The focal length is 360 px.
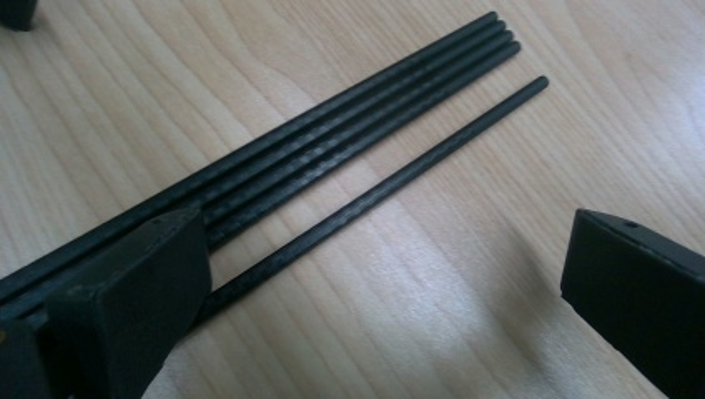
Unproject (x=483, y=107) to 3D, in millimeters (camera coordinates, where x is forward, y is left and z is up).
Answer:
(118, -43, 30)

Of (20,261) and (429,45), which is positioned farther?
(429,45)

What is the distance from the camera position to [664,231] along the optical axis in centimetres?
10.8

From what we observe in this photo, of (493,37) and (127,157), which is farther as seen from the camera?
(493,37)

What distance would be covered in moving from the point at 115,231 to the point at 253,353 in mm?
48

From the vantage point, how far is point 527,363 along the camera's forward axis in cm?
9.4

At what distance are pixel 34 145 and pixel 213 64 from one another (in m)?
0.057

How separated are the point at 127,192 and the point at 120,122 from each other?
23mm

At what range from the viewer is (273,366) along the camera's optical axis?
0.293ft

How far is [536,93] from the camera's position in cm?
12.1

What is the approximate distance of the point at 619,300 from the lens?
0.232 ft

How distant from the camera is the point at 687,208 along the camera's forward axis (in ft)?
0.366

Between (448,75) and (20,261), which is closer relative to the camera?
(20,261)

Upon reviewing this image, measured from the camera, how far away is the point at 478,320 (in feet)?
0.316

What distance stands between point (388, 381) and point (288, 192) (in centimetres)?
5.6

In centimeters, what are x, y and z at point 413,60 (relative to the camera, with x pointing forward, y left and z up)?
(12.0, -2.0, 4.6)

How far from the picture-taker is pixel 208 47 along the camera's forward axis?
0.119 meters

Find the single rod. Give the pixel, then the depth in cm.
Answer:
(391, 182), 10.6 cm
